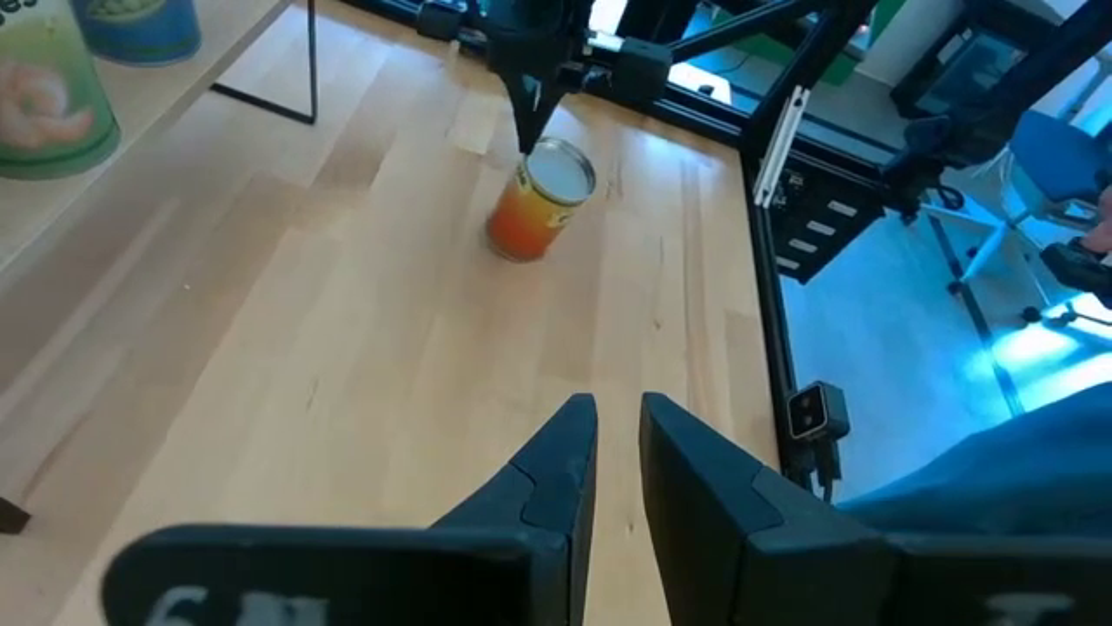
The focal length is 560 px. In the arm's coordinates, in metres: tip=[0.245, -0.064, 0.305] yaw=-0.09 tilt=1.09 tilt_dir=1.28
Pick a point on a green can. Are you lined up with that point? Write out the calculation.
Green can: pixel (59, 129)
Where the gripper would land if lowered straight down: below the picture
Offset right in the picture ~ -0.214 m
Offset up in the picture ~ 0.181 m
Picture right, in the arm's axes = (cos(yaw), sin(yaw)) = (cos(-0.09), sin(-0.09)) = (0.996, -0.090)
Picture up, in the arm's axes = (-sin(yaw), cos(yaw)) = (0.090, 0.996)
Move = offset right * picture right + offset up * picture up = -0.214 * (0.996, -0.090) + 0.181 * (0.090, 0.996) = (-0.197, 0.200) m
New position = tip + move = (0.245, -0.064) + (-0.197, 0.200) = (0.048, 0.136) m
Distance to move = sqrt((-0.197)**2 + 0.200**2) = 0.281 m
Lined up (within 0.02 m)? 0.281 >= 0.02, so no
